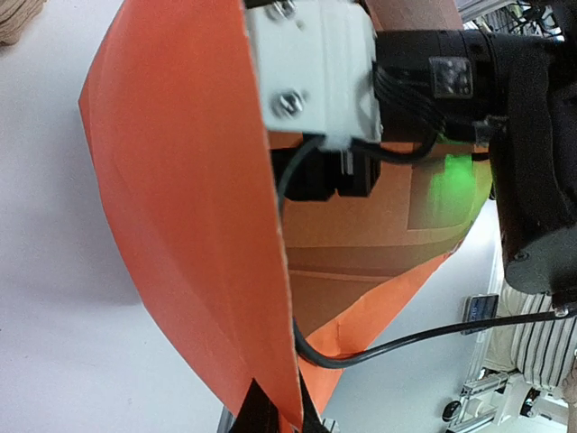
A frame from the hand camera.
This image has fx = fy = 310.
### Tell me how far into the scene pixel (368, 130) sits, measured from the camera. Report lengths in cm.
9.6

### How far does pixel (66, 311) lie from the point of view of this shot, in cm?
24.4

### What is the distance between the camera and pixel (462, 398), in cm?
51.0

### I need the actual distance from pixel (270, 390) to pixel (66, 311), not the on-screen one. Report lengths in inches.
11.0

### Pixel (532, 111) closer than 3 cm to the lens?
no

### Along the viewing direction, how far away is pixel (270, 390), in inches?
2.7

